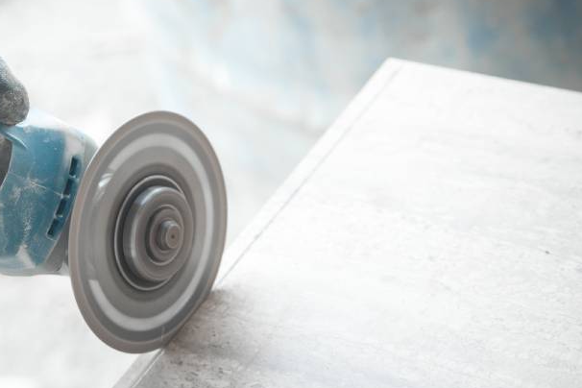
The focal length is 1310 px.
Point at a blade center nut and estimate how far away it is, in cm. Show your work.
Position in the image: (155, 232)
Edges: (146, 289), (164, 178)
Apparent size = √((164 − 146)² + (289 − 178)²) = 112 px
Real size ≈ 5.6 cm
Distance from the camera = focal length × real size ÷ apparent size = 1310 × 5.6 ÷ 112 = 65.5 cm
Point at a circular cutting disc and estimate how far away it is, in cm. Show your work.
Position in the image: (148, 230)
Edges: (125, 351), (169, 112)
Apparent size = √((169 − 125)² + (351 − 112)²) = 243 px
Real size ≈ 12.0 cm
Distance from the camera = focal length × real size ÷ apparent size = 1310 × 12.0 ÷ 243 = 64.7 cm
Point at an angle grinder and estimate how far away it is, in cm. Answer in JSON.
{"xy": [92, 211], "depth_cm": 62.8}
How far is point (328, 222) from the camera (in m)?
0.712
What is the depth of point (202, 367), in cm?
64.6
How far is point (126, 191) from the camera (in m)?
0.644
